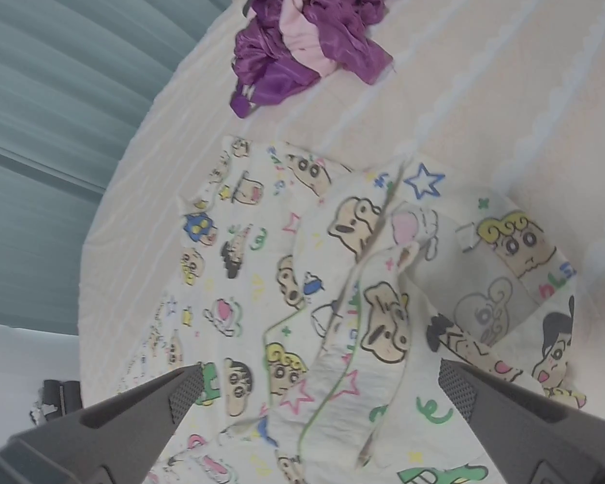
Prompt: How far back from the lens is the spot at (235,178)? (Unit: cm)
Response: 30.5

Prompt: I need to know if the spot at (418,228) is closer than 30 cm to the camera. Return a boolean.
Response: True

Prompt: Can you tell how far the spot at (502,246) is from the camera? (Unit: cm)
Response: 11.8

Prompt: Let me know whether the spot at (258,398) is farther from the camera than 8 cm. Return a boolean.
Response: True

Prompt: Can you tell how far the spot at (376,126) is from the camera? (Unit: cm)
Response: 20.6

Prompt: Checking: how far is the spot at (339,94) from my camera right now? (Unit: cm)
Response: 24.6

